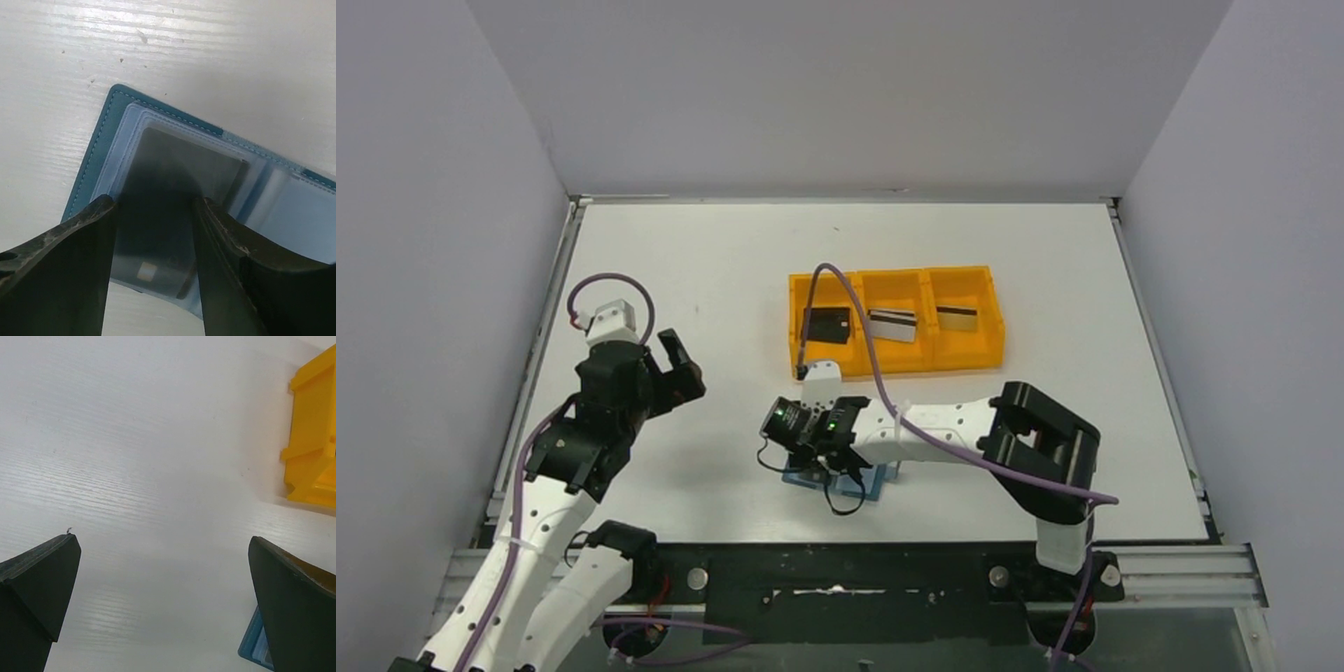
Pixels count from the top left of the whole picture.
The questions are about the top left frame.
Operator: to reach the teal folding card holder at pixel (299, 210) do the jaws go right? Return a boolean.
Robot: True
